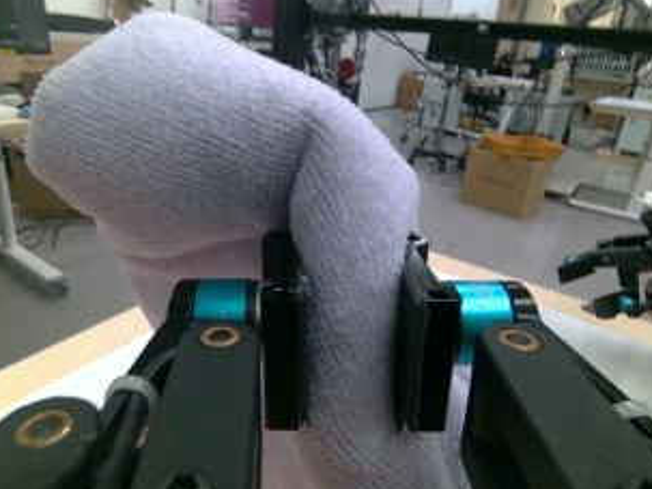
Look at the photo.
Tell me the distance from the viewpoint to the towel near x=214, y=177. (in centimeters) Digits only.
Answer:
8.6
Camera distance of the spot at pixel x=310, y=285, in centimeters? Digits only.
Answer:
8.3
Estimate how far from the lens the spot at pixel x=343, y=343 is. (in centimeters) Digits only.
Answer:
8.2
Distance of the spot at pixel x=638, y=134 from the lens, in centimeters? Digits only.
Answer:
454.9
Camera distance of the spot at pixel x=625, y=324, in centimeters? Digits only.
Answer:
61.1
From the camera, how far is the spot at pixel x=341, y=182, in centimeters? Digits only.
Answer:
8.4
Estimate the distance between the camera and the spot at pixel x=554, y=184. (in centimeters) Digits only.
Answer:
344.1
Distance of the spot at pixel x=532, y=263 from the lens, in centimeters? Digits only.
Answer:
229.7
